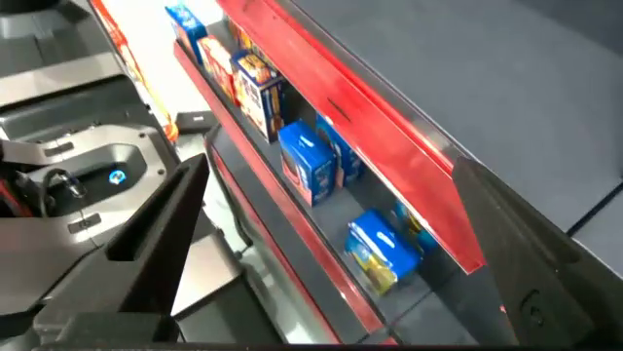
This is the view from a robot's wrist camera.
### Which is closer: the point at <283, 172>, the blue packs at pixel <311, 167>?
blue packs at pixel <311, 167>

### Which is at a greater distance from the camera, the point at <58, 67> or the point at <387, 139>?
point at <58, 67>

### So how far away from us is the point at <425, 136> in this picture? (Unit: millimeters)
180

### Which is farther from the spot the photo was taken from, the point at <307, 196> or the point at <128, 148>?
point at <307, 196>

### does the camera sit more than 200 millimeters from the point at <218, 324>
yes

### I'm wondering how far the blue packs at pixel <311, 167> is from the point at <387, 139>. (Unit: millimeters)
307

